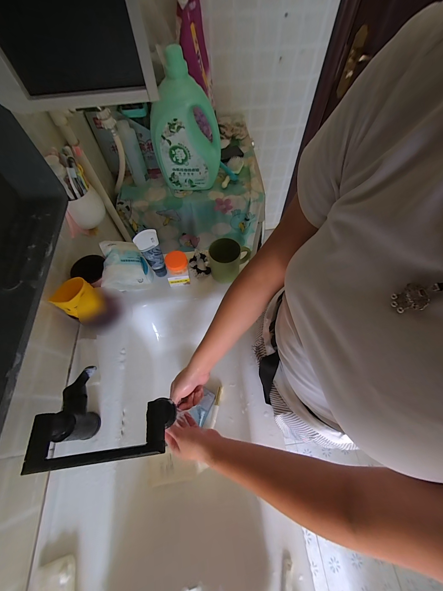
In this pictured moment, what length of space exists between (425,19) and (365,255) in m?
0.153

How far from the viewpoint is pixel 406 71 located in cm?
15.0

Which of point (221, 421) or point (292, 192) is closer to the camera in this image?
point (221, 421)

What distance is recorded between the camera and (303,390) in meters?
0.316

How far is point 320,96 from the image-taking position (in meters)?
1.095

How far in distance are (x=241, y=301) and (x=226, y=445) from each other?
0.815ft

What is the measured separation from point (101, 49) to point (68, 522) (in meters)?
0.832

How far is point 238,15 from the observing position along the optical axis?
2.624ft

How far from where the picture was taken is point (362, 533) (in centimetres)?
22.3

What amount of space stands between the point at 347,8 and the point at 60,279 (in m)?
1.386

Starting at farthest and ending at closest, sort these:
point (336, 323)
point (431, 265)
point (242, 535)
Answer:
1. point (242, 535)
2. point (336, 323)
3. point (431, 265)

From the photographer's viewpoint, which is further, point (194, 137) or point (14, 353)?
point (194, 137)

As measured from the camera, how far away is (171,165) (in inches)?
30.92

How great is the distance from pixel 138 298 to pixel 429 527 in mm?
619

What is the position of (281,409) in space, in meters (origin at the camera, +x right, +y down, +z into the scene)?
(0.110, 0.208, 0.409)

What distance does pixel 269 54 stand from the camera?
36.60 inches

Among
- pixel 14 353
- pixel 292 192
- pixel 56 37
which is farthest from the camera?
pixel 292 192

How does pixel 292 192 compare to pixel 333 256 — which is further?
pixel 292 192

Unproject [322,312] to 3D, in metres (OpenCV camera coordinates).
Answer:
(0.096, 0.016, 0.213)

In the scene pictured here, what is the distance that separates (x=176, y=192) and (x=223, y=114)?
1.809 feet

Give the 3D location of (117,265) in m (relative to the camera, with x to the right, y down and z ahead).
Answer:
(-0.252, -0.072, 0.545)

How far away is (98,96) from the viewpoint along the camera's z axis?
0.318m

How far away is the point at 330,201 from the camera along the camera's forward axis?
22.6cm
